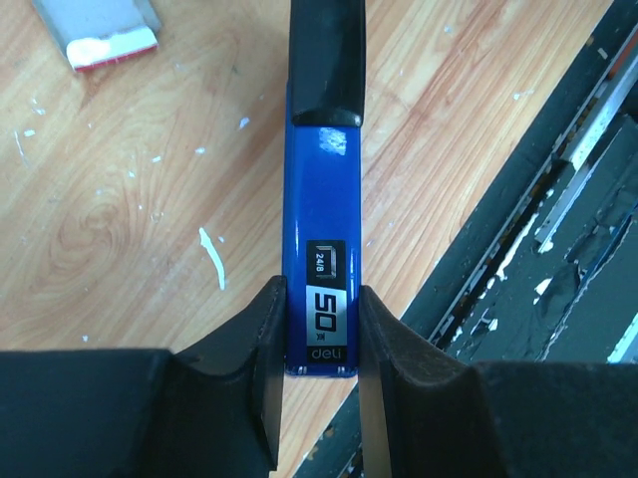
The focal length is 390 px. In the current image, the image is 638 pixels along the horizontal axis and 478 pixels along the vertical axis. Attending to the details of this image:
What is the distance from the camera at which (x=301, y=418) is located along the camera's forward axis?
0.225m

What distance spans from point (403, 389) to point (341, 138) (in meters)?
0.096

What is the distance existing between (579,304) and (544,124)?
12.6 cm

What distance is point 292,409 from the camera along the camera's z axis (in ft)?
0.734

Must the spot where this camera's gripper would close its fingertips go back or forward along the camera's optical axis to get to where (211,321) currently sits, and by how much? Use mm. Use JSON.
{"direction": "forward", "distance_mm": 57}

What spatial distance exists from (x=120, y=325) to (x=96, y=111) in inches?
4.11

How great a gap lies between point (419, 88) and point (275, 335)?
0.178m

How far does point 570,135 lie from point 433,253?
0.462 feet

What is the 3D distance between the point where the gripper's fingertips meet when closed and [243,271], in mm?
72

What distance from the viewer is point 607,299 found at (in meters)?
0.268

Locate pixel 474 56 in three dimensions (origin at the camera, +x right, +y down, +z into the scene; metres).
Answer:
(0.087, -0.109, 0.226)

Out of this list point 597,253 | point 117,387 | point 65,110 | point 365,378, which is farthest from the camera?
point 597,253

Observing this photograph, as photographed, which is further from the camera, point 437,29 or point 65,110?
point 437,29

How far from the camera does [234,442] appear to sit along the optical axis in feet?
0.204

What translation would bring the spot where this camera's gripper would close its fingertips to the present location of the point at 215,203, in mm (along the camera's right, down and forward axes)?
(-55, -38, 50)

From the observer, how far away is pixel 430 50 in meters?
0.219

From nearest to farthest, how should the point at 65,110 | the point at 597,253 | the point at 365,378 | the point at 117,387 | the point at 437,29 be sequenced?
1. the point at 117,387
2. the point at 365,378
3. the point at 65,110
4. the point at 437,29
5. the point at 597,253

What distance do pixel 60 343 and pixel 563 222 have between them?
303mm

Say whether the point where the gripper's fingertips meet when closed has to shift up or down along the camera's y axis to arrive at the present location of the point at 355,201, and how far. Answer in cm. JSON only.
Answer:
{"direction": "up", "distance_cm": 3.2}

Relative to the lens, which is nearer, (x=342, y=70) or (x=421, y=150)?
(x=342, y=70)

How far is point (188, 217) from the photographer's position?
19.7 cm

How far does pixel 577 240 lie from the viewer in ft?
0.857

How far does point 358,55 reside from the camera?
0.432 ft

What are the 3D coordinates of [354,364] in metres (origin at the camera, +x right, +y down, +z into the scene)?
(0.009, 0.039, 0.123)

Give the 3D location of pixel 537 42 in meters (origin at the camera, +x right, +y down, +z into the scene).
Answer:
(0.130, -0.123, 0.235)

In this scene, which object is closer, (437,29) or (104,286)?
(104,286)

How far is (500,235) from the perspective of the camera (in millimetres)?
261
